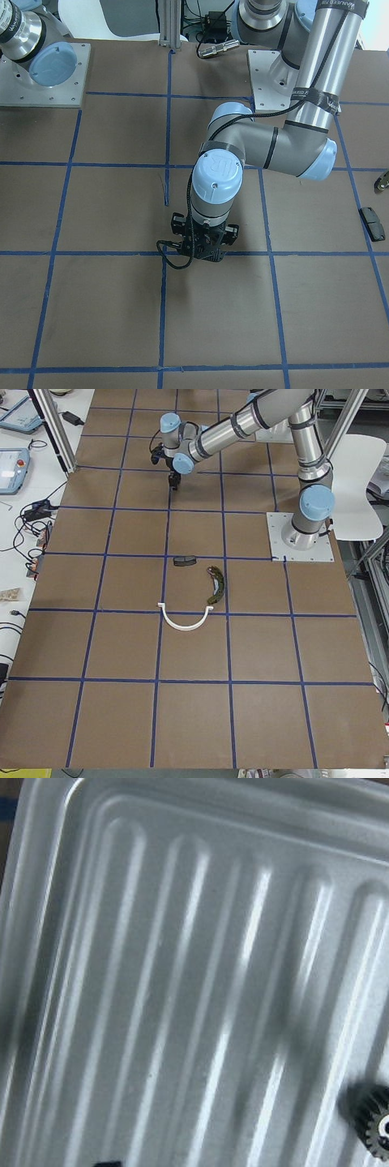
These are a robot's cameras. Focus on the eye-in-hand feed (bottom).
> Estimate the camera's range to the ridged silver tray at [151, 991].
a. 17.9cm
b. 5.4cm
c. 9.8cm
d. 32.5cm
a
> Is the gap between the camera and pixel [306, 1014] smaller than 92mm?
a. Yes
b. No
b
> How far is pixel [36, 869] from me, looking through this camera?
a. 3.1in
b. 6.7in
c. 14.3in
b
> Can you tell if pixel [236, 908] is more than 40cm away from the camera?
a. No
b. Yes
a
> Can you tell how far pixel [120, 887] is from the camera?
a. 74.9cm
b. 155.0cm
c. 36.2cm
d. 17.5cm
d
